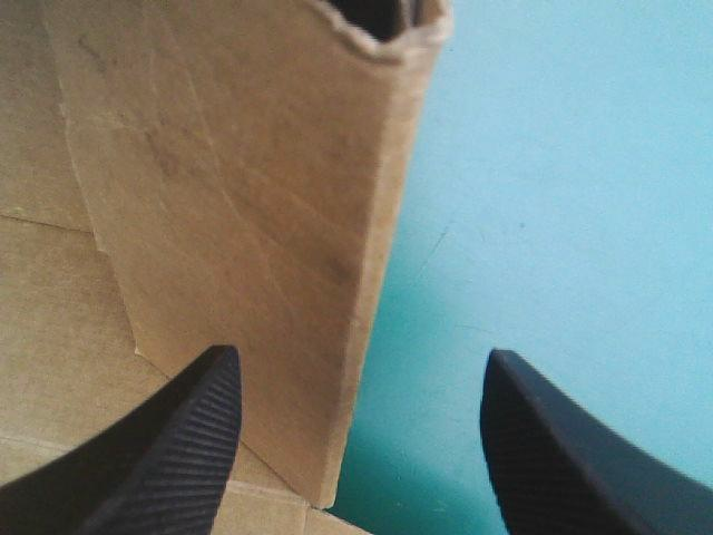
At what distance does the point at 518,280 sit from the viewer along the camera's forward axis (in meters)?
0.26

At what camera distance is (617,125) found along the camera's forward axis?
256 millimetres

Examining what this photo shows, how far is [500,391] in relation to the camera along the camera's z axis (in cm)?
10.8

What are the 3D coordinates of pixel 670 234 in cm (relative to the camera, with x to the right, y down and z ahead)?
(14.5, -0.3, 25.5)

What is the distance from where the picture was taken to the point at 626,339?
25.6 cm

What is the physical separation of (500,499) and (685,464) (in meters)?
0.20

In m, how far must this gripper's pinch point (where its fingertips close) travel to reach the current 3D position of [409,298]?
0.14

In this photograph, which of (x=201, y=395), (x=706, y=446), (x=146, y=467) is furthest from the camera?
(x=706, y=446)

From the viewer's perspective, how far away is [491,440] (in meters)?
0.11

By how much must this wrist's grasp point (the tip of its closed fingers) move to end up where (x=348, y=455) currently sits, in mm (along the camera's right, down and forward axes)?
(-5, 69, 141)

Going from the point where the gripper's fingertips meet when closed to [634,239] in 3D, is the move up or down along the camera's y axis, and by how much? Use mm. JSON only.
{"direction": "up", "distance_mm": 33}

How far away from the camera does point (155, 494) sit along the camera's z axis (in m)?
0.08

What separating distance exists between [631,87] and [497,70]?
61mm

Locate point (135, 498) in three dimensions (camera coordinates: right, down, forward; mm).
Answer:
(-27, 32, 69)

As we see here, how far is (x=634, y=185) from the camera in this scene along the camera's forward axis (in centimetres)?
25.6

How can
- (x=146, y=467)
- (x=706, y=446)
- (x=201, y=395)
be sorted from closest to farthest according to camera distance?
(x=146, y=467) → (x=201, y=395) → (x=706, y=446)

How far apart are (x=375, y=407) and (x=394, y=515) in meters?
0.05

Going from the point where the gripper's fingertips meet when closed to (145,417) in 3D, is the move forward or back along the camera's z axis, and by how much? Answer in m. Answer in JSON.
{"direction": "back", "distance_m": 0.035}

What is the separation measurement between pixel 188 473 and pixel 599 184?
0.744ft

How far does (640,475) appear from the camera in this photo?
0.07 metres

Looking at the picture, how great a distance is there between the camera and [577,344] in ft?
0.85

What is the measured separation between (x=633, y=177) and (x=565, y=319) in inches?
2.85

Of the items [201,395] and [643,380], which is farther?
[643,380]

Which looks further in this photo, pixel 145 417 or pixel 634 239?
pixel 634 239

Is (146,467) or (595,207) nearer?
(146,467)

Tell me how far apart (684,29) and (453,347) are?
18.0 centimetres

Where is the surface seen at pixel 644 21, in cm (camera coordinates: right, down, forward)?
(13.2, -10.1, 25.4)
